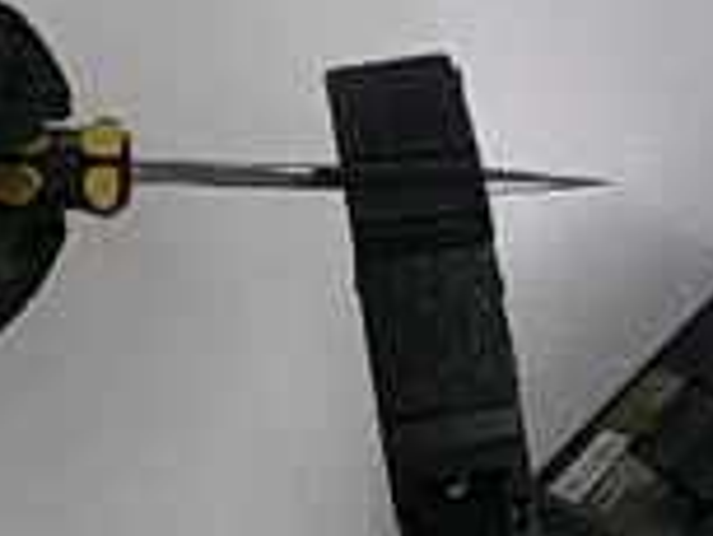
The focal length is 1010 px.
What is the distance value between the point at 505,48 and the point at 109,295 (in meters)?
0.22

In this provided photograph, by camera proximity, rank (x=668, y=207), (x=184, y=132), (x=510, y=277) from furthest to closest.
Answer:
(x=668, y=207), (x=510, y=277), (x=184, y=132)

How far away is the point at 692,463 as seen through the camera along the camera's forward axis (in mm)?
495

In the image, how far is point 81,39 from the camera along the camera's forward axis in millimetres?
348

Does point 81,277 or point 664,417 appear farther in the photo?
point 664,417

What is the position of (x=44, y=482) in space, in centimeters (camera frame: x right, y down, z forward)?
(-11.3, 7.7, 38.0)

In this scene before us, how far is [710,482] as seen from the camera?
1.588ft

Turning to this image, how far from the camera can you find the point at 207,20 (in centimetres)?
37.4

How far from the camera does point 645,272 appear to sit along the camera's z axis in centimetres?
57.5

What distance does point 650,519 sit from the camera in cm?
49.3

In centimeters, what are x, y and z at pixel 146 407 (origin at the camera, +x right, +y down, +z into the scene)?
(-8.0, 5.3, 39.8)

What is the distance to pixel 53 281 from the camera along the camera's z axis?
363 millimetres

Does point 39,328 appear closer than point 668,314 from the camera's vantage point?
Yes

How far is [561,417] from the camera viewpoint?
0.56 meters

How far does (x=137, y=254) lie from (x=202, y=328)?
0.143 feet

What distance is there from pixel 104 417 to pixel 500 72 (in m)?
0.24

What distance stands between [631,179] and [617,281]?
58 millimetres

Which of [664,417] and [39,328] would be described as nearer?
[39,328]

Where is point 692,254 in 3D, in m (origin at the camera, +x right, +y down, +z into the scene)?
(0.201, -0.009, 0.602)

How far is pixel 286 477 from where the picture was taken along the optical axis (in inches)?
17.65

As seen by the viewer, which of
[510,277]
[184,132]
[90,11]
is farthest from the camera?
[510,277]

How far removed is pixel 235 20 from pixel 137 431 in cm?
16.2

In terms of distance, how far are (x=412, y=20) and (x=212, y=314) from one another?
0.500 ft
